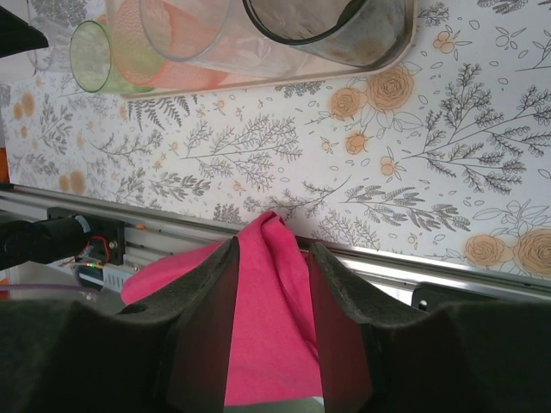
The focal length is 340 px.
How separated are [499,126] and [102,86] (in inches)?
14.94

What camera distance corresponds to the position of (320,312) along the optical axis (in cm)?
10.8

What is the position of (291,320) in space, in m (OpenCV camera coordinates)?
(0.013, 0.108, 0.315)

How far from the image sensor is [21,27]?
1.351 ft

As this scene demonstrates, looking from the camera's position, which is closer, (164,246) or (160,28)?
(160,28)

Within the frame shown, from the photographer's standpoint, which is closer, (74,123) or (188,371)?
(188,371)

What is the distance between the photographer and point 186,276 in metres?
0.101

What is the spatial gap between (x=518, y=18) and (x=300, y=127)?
190 mm

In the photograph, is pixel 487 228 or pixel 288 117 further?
pixel 288 117

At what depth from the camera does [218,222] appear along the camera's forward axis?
0.415m

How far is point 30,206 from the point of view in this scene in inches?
25.15

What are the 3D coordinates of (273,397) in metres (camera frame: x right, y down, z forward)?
(-0.004, 0.209, 0.366)

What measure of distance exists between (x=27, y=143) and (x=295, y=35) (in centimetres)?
62.5

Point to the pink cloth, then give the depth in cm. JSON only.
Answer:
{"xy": [267, 327], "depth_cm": 33.1}

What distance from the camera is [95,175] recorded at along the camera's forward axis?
52.4 cm

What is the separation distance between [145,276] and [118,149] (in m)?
0.195

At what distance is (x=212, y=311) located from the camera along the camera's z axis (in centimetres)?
8.8

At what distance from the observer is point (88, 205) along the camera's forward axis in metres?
0.546
